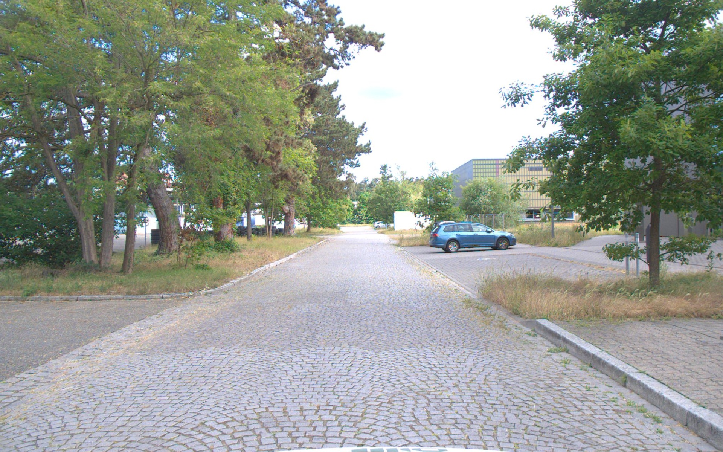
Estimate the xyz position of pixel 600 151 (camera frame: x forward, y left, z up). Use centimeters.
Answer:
(1139, -437, 126)

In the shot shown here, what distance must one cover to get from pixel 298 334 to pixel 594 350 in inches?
149

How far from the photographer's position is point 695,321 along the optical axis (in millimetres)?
8071

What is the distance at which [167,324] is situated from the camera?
1005cm

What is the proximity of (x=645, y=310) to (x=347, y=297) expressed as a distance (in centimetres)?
567

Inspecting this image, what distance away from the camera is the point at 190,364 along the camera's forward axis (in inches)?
261

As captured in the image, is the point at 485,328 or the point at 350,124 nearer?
the point at 485,328

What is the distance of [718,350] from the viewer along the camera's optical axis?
6356 millimetres

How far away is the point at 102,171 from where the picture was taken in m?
13.7

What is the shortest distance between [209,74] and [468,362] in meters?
9.41

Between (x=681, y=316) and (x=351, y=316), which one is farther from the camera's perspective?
(x=351, y=316)

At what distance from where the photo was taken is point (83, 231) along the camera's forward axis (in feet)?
52.3

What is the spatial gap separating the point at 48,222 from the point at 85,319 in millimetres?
6695

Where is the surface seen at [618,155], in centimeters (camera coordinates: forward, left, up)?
(981, -404, 103)

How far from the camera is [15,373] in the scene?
6.79 metres

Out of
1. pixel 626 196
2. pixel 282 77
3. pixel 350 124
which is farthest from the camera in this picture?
pixel 350 124

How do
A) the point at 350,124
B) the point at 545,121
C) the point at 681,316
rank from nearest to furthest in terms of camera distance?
the point at 681,316, the point at 545,121, the point at 350,124

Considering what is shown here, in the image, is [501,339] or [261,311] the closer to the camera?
[501,339]

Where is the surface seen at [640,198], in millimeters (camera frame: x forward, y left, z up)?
(10725, -4821, 405)

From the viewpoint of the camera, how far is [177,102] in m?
14.0

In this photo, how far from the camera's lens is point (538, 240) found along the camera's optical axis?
34716 millimetres

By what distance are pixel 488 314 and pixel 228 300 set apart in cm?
561

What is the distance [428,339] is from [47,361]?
467cm
